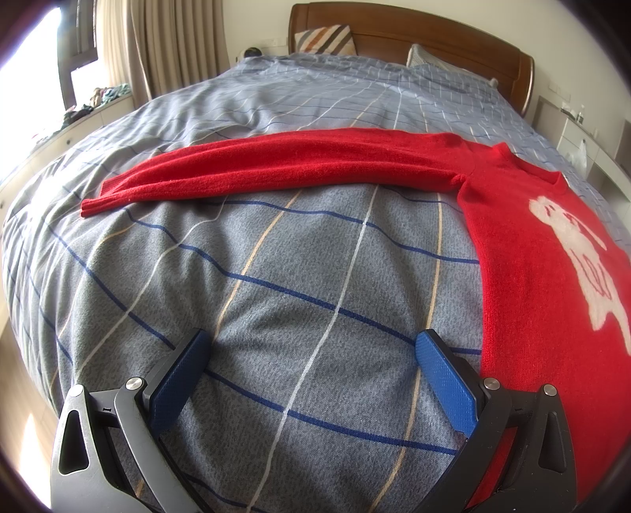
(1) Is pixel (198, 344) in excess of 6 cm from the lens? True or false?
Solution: True.
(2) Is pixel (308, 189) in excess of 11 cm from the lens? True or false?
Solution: True.
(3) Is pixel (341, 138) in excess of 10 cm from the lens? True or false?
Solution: True.
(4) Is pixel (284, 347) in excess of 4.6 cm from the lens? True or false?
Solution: True.
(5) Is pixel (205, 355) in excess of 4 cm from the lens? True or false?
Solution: True.
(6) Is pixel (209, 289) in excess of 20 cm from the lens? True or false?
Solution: False.
